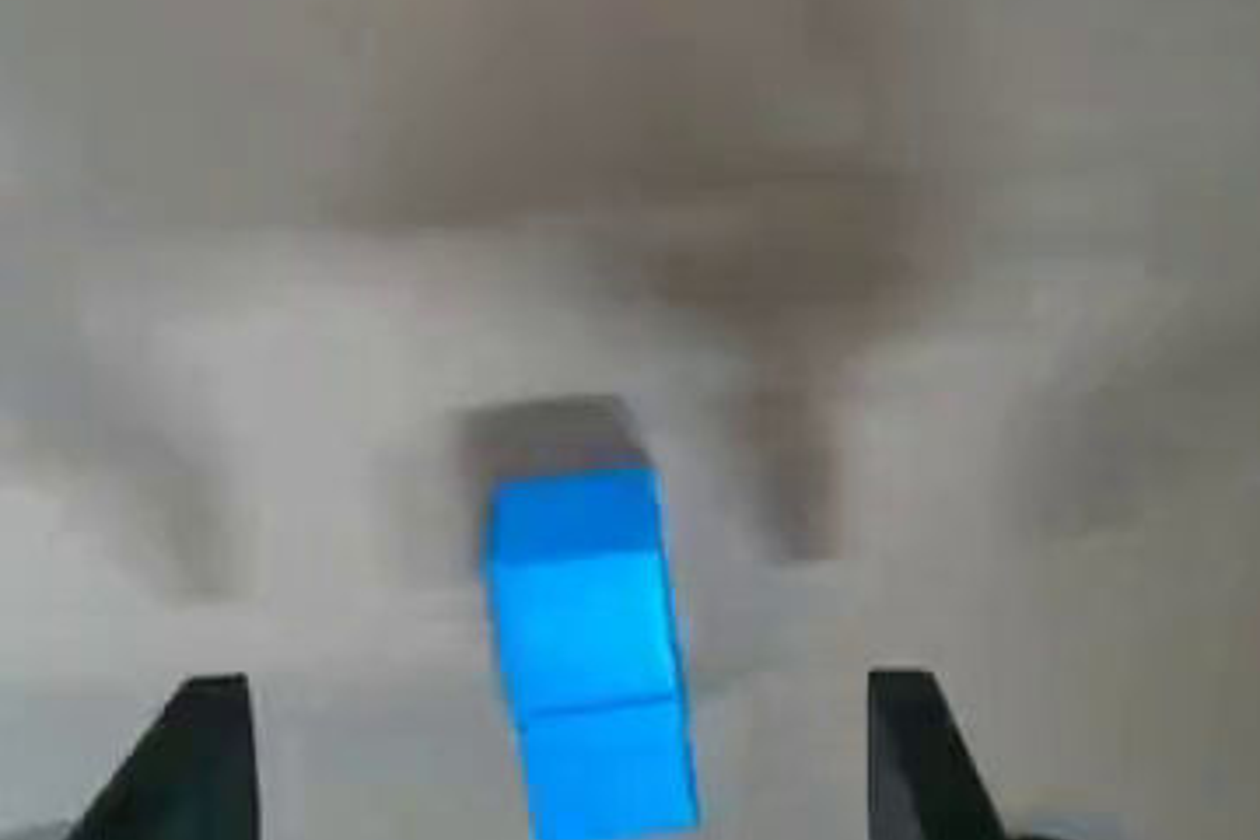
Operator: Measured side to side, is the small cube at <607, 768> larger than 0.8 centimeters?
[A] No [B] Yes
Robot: [B]
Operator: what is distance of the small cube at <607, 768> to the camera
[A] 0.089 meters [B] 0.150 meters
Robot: [B]
